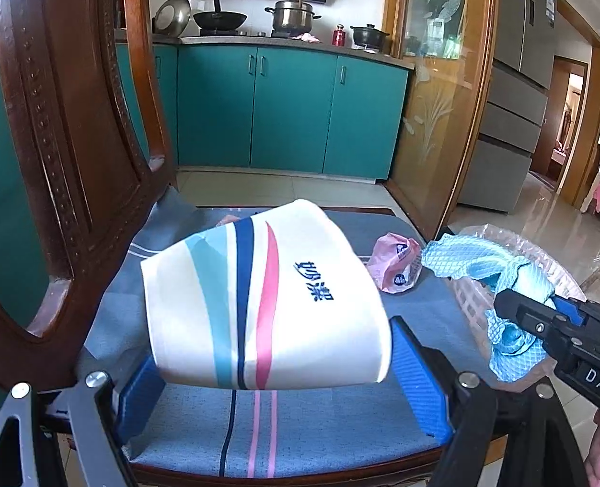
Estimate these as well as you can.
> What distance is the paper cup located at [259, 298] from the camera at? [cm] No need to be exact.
10 cm
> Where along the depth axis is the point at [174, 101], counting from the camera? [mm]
1304 mm
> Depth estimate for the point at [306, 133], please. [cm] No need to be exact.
154 cm
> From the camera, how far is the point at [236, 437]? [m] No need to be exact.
0.19 m
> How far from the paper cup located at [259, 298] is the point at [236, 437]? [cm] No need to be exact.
16 cm
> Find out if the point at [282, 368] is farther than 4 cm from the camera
yes
